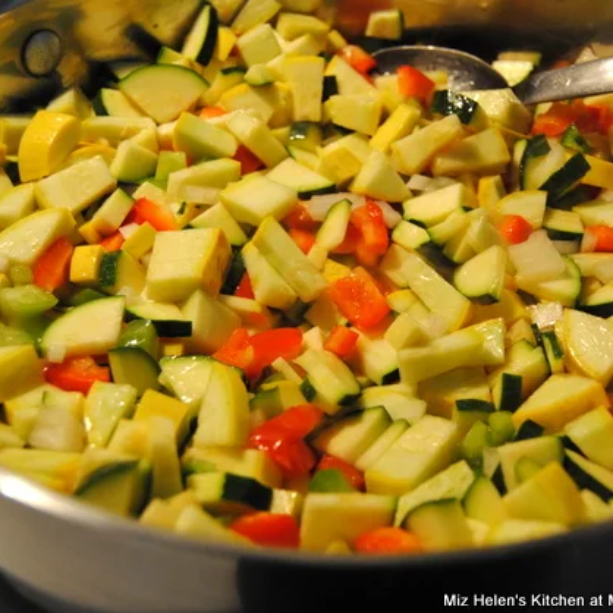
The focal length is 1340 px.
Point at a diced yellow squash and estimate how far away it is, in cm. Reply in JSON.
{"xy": [562, 401], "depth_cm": 38.5}
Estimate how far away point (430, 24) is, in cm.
51.0
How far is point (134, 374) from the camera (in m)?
0.393
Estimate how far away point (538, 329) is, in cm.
42.1
